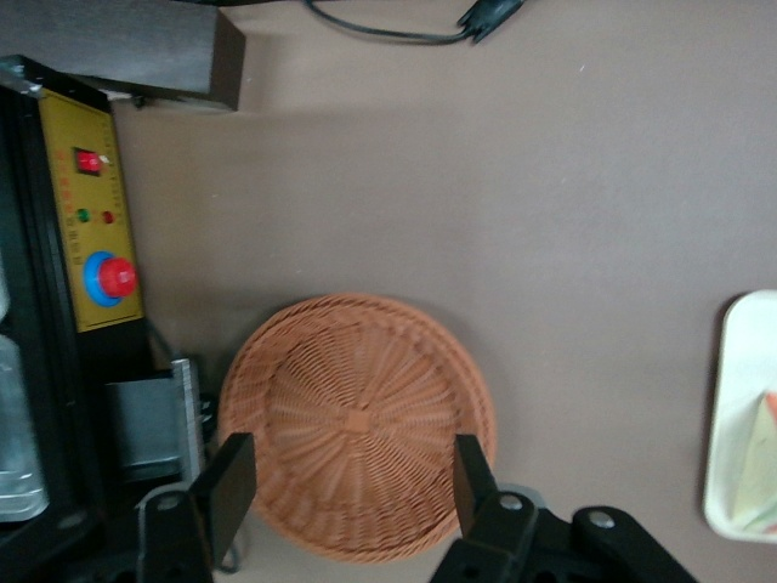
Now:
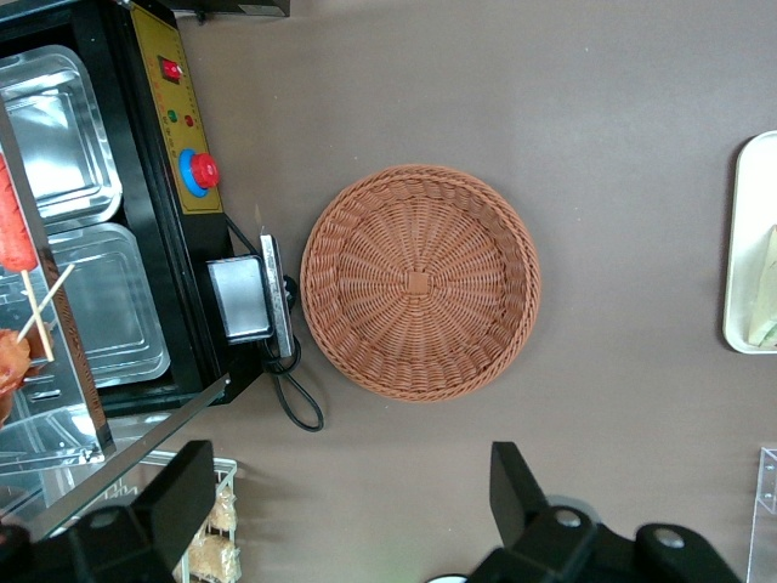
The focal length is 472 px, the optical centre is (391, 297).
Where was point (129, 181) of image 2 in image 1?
[16, 289]
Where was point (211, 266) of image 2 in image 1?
[111, 387]
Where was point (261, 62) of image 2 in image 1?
[203, 156]
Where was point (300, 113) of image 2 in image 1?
[241, 215]
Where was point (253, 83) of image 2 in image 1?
[191, 177]
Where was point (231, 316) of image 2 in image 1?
[129, 443]
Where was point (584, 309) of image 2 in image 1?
[547, 464]
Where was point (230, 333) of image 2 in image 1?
[126, 462]
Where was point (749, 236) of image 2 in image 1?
[736, 402]
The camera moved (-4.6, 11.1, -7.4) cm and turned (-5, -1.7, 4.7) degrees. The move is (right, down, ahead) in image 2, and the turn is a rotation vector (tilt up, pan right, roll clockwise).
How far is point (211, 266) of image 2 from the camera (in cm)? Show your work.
Match in image 1: (111, 387)
Lens distortion: small
With the camera's turn undone = (111, 387) rotated by (5, 1.7, -4.7) degrees = (140, 365)
Shift in y = 365 − 266 = 99 px
Pixels from centre = 365 − 297 = 68 px
Depth = (focal length × move down − pixels from centre × move ahead) ÷ shift = (472 × 11.1 − 68 × (-7.4)) ÷ 99 = (5239.2 − (-503.2)) ÷ 99 = 5742.4 ÷ 99 = 58.0 cm
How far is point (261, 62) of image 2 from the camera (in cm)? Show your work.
Match in image 1: (203, 156)
Lens distortion: small
With the camera's turn undone = (203, 156) rotated by (5, 1.7, -4.7) degrees = (201, 128)
Shift in y = 128 − 62 = 66 px
Pixels from centre = 128 − 297 = -169 px
Depth = (focal length × move down − pixels from centre × move ahead) ÷ shift = (472 × 11.1 − (-169) × (-7.4)) ÷ 66 = (5239.2 − 1250.6) ÷ 66 = 3988.6 ÷ 66 = 60.4 cm
